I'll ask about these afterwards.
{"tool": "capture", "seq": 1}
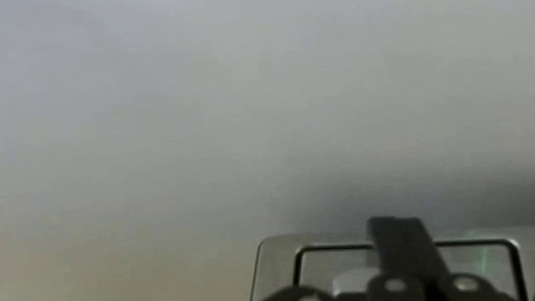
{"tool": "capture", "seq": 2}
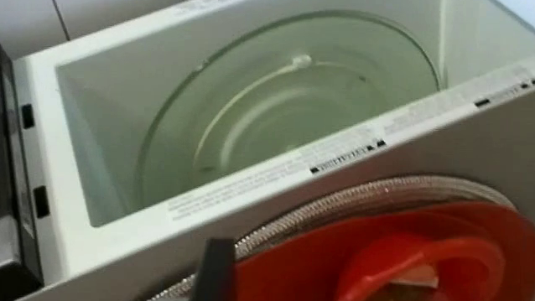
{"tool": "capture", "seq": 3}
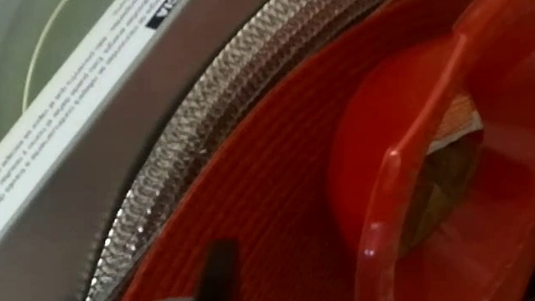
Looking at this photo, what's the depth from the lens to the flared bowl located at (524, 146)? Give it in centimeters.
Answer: about 25.9 cm
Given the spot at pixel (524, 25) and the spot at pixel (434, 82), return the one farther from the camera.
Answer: the spot at pixel (524, 25)
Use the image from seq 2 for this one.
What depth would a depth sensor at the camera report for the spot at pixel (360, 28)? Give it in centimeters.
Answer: about 63.0 cm
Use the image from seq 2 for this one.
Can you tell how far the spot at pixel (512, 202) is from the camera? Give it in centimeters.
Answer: about 51.0 cm
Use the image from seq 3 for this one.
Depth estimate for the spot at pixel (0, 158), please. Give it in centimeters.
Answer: about 17.6 cm
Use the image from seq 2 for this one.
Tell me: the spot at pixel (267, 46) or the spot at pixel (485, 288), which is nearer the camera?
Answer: the spot at pixel (485, 288)
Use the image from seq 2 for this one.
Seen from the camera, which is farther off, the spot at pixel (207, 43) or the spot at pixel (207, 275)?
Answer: the spot at pixel (207, 43)
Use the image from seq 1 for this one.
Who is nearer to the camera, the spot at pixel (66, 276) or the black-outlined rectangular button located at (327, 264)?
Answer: the black-outlined rectangular button located at (327, 264)
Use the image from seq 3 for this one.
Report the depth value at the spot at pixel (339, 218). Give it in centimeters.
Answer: about 22.0 cm
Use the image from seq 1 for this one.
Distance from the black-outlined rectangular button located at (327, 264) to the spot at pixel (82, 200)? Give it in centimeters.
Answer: about 10.4 cm
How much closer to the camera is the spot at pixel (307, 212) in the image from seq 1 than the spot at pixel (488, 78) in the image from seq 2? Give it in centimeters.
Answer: 21.3 cm
